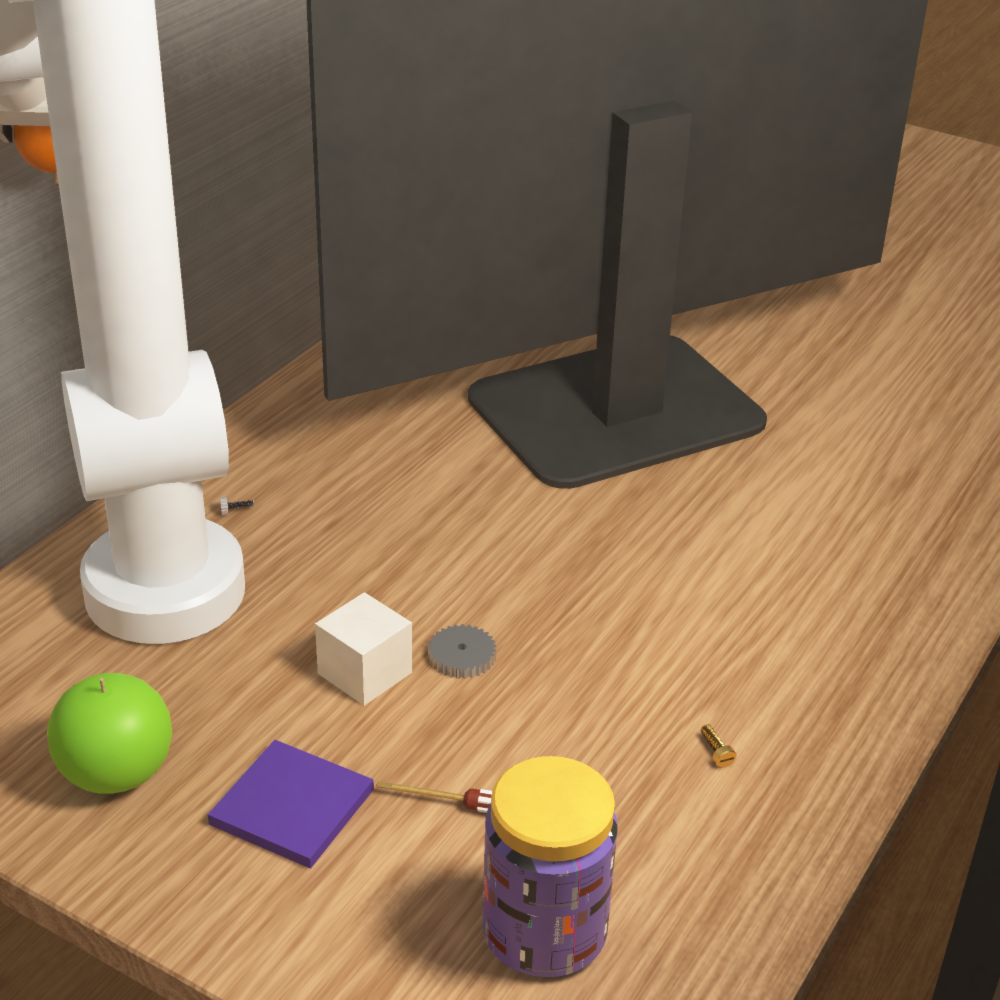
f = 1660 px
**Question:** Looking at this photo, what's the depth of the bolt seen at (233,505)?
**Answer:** ~129.3 cm

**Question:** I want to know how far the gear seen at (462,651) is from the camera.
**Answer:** ~116.0 cm

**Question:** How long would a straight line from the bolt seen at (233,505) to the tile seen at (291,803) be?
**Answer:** ~32.3 cm

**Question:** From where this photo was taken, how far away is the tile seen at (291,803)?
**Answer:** ~104.0 cm

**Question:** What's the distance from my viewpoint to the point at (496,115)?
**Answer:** ~120.3 cm

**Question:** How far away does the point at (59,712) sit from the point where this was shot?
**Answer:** ~102.8 cm

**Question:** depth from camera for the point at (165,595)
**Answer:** ~116.1 cm

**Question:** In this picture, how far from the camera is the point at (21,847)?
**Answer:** ~101.8 cm

